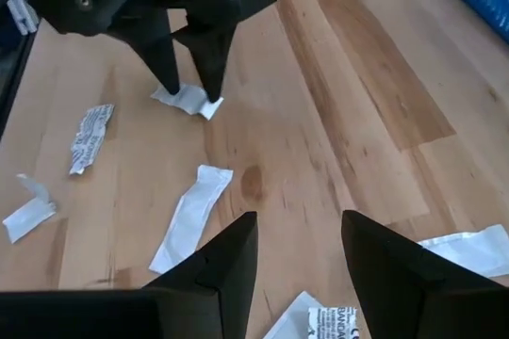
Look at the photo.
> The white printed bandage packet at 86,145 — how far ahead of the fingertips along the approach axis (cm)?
17.7
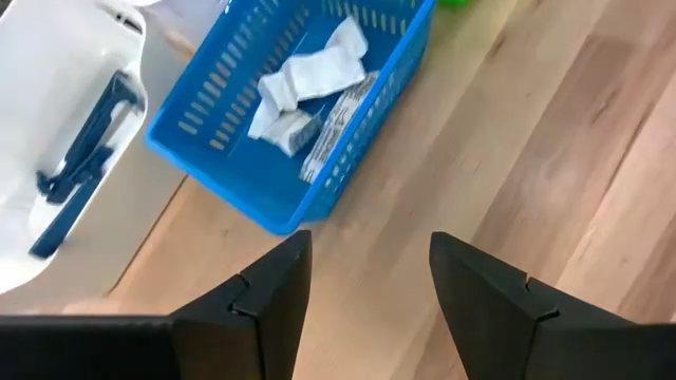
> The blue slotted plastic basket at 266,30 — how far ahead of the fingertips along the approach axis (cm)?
14.8
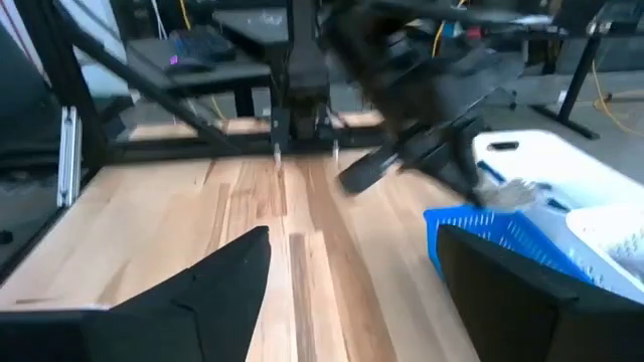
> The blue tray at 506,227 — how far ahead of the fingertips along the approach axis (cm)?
25.0
